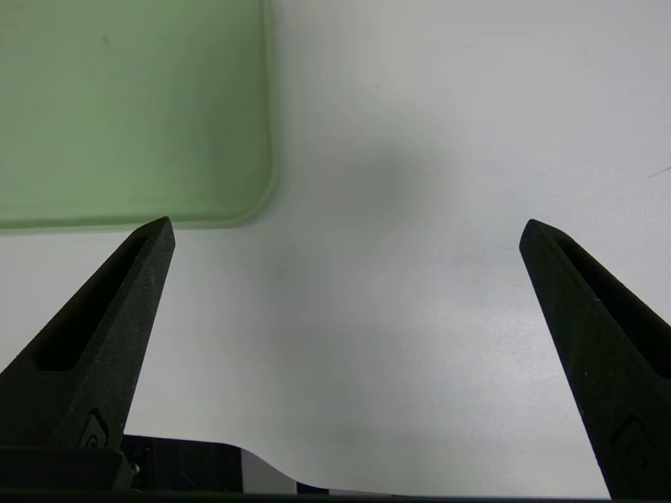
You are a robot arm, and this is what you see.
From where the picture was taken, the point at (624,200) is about 237 millimetres away.
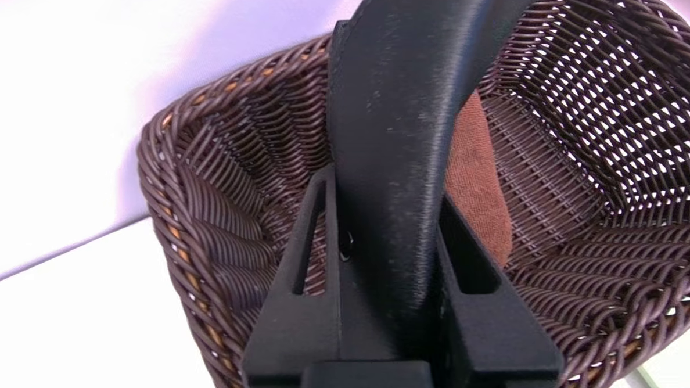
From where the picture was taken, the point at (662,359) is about 242 millimetres away.
